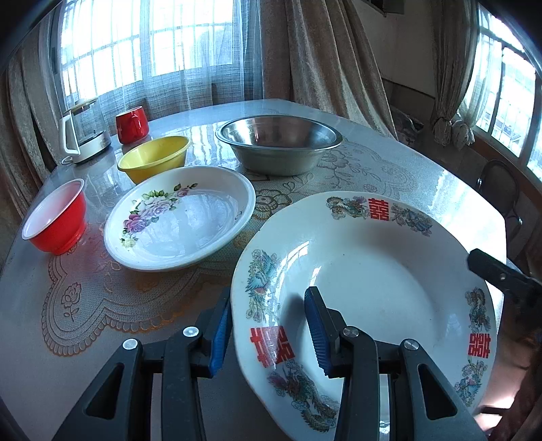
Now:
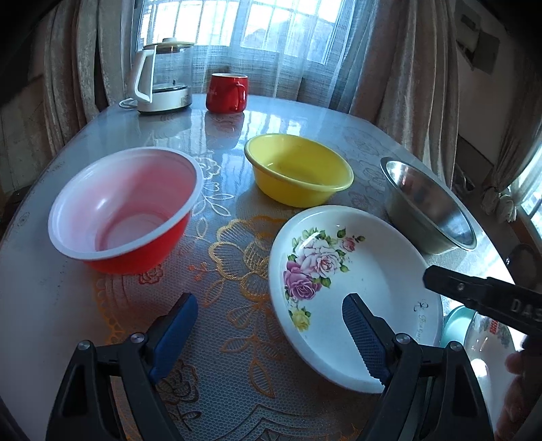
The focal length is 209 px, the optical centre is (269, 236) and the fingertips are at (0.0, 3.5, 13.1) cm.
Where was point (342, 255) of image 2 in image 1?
[174, 201]
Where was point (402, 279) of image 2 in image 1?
[226, 198]
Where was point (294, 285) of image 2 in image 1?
[133, 226]
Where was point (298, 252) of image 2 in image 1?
[140, 208]
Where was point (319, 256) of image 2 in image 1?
[156, 206]
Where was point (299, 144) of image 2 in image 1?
[162, 142]
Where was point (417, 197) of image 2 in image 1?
[275, 137]
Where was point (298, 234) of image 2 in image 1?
[138, 197]
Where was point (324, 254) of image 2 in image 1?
[159, 204]
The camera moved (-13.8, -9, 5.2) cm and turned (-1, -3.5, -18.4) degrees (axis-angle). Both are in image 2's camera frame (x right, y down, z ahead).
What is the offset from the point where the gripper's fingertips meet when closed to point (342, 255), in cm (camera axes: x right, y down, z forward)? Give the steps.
In image 1: (174, 201)
Lens distortion: too large to triangulate
Depth ≈ 16.8 cm
Right of the camera ≈ 6.2 cm
Down from the camera ≈ 1.6 cm
Offset = (right, down, depth) - fingertips = (6.2, 1.6, 16.8) - (0.0, 3.5, 13.1) = (6.2, -1.9, 3.7) cm
Between the fingers? no
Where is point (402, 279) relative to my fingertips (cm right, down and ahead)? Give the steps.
In image 1: (226, 198)
Lens distortion: too large to triangulate
Depth ≈ 16.0 cm
Right of the camera ≈ 12.3 cm
Down from the camera ≈ 3.9 cm
Offset = (right, down, depth) - fingertips = (12.3, 3.9, 16.0) - (0.0, 3.5, 13.1) = (12.3, 0.4, 2.9) cm
Between the fingers? no
